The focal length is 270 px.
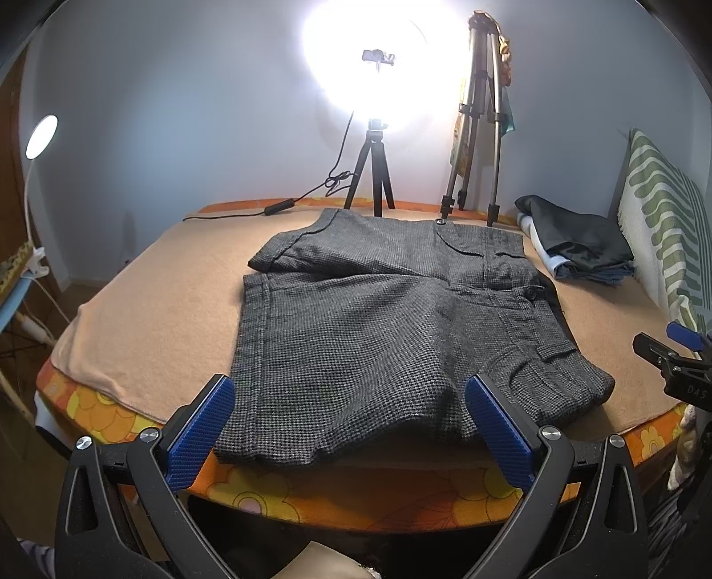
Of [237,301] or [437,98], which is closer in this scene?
[237,301]

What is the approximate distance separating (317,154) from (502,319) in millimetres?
542

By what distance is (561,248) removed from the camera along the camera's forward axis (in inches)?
14.57

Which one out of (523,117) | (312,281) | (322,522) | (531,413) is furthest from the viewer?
(523,117)

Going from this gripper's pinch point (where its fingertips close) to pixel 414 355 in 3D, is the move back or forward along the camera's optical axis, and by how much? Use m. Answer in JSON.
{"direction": "forward", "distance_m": 0.061}

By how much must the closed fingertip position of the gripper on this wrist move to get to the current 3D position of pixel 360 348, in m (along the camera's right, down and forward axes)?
(0.009, 0.012, 0.115)

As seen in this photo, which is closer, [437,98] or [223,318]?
[223,318]

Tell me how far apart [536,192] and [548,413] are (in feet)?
2.08

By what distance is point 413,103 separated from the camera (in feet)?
1.60

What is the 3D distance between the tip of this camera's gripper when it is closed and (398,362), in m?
0.07

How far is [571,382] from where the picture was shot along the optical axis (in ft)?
0.62

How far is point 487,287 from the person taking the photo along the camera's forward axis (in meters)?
0.32

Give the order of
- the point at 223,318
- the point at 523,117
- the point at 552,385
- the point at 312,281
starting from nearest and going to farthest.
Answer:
the point at 552,385 → the point at 223,318 → the point at 312,281 → the point at 523,117

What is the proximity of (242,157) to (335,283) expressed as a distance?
0.52 metres

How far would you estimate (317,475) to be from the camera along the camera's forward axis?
0.16 m

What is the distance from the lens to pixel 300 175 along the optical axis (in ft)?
2.05

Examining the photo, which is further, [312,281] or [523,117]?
[523,117]

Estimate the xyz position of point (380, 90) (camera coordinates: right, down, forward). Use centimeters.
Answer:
(5.4, -37.8, 40.0)

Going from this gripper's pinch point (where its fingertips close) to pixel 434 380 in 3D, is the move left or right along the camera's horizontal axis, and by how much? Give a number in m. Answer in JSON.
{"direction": "right", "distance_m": 0.054}

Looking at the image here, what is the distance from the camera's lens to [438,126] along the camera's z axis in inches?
20.26

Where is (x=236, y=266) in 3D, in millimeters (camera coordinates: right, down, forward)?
(-173, -44, 386)

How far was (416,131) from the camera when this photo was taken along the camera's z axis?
20.90 inches

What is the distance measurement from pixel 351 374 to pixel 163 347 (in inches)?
8.33

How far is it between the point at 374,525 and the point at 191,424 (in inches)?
5.55

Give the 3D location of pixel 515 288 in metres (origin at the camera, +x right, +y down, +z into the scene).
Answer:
(0.209, -0.009, 0.304)

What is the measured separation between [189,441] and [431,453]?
17.1 centimetres

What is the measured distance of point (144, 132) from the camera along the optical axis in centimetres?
54.2
